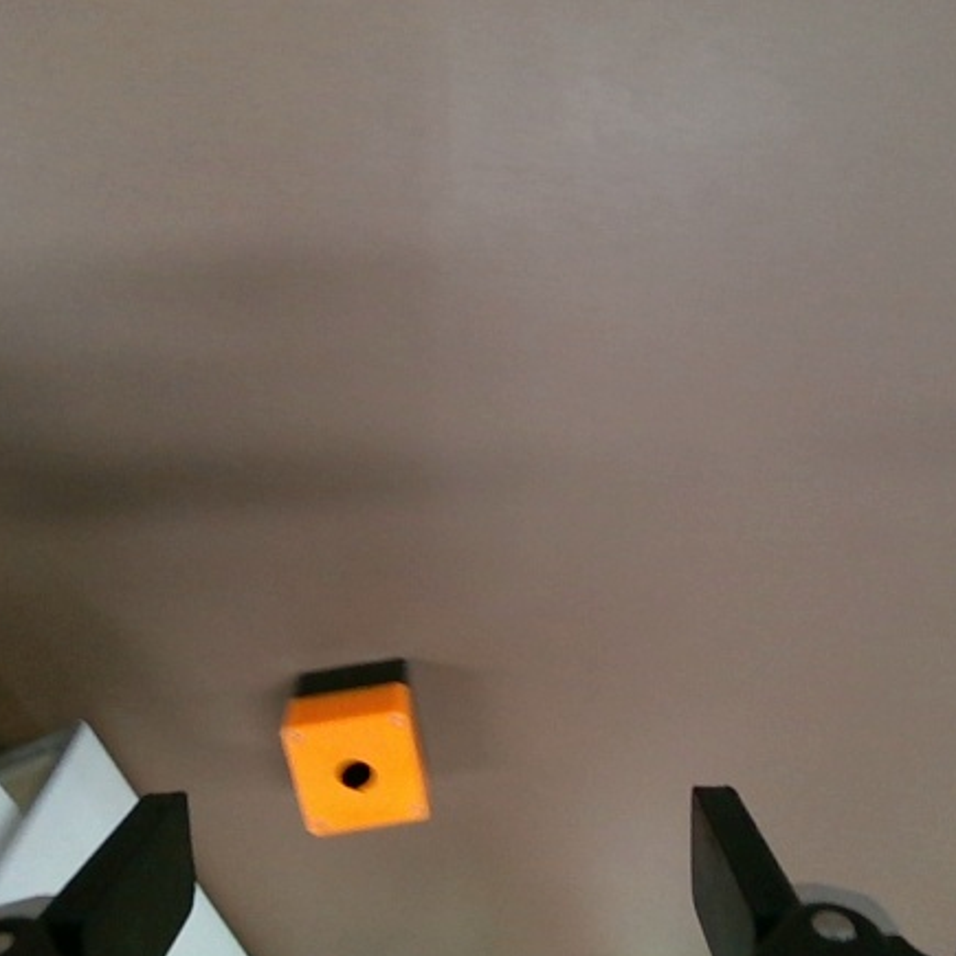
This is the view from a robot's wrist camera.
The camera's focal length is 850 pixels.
Operator: What is the depth gap between the gripper fingertips and the orange cube seen at (357, 761), along the approach direction only?
Robot: 0.33 m.
